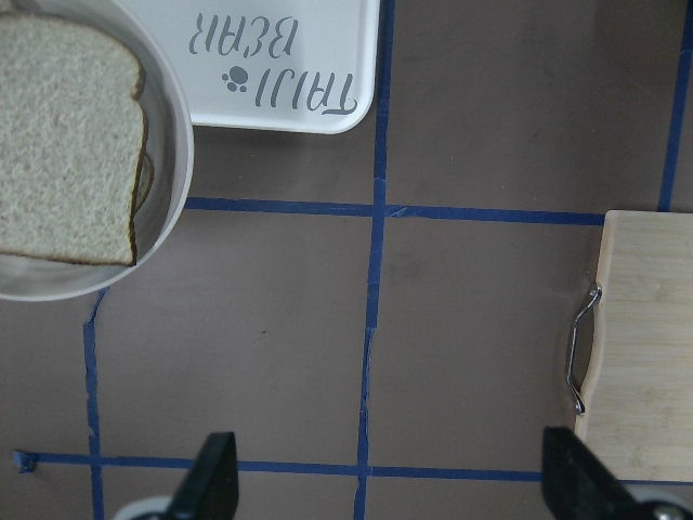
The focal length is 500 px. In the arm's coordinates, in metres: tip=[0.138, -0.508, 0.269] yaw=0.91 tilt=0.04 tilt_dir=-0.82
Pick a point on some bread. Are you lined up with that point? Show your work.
Bread: pixel (73, 125)
Going straight down, the gripper lands at: (365, 288)
Gap right in the picture ≈ -0.155 m
Gap up in the picture ≈ 0.118 m
Picture right, in the arm's axes = (cos(yaw), sin(yaw)) = (cos(0.91), sin(0.91)) = (0.614, 0.790)
Picture up, in the arm's axes = (-sin(yaw), cos(yaw)) = (-0.790, 0.614)
Move = gap right × picture right + gap up × picture up = -0.155 × (0.614, 0.790) + 0.118 × (-0.790, 0.614) = (-0.188, -0.050) m
New position = tip + move = (0.138, -0.508) + (-0.188, -0.050) = (-0.050, -0.558) m
Length of the move = √((-0.188)² + (-0.050)²) = 0.195 m
Lined up (within 0.02 m)? 0.195 ≥ 0.02, so no
